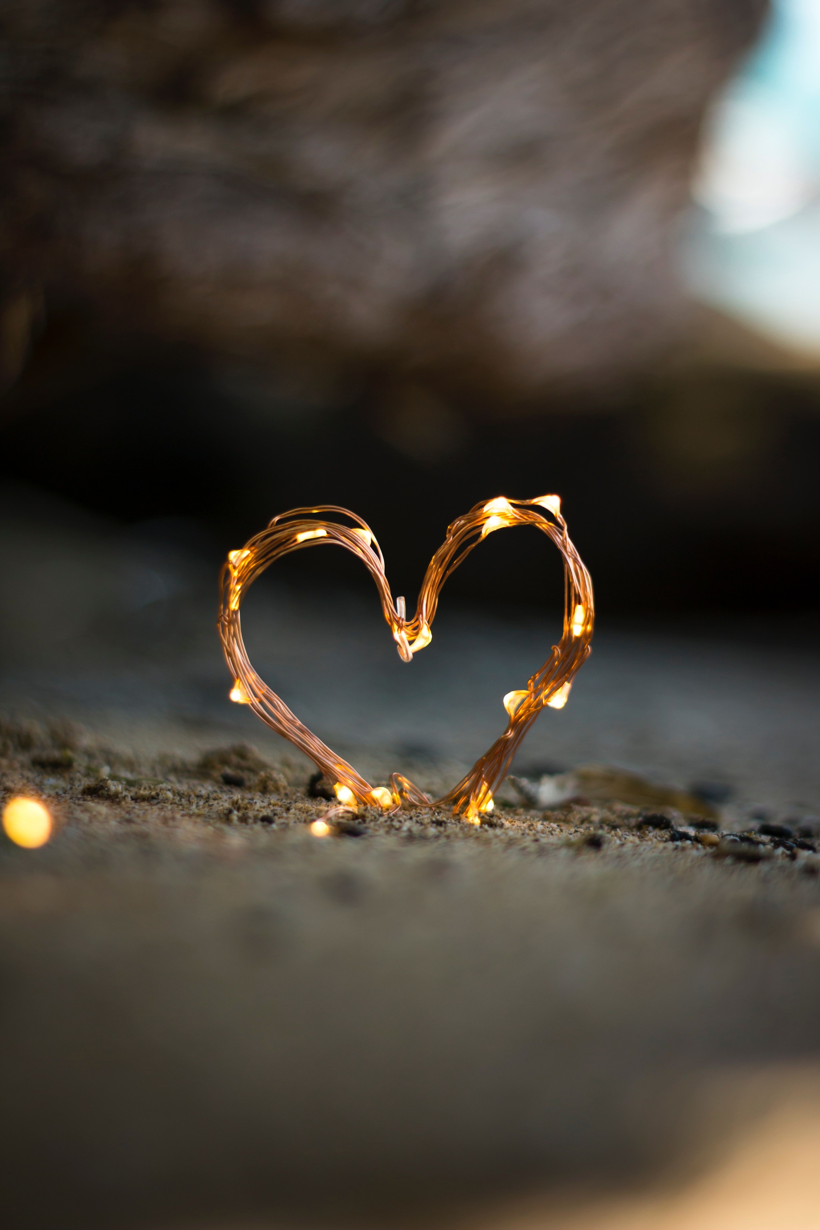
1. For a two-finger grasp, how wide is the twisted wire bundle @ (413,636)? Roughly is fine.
8 cm.
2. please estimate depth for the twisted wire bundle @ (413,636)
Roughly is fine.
20 cm.
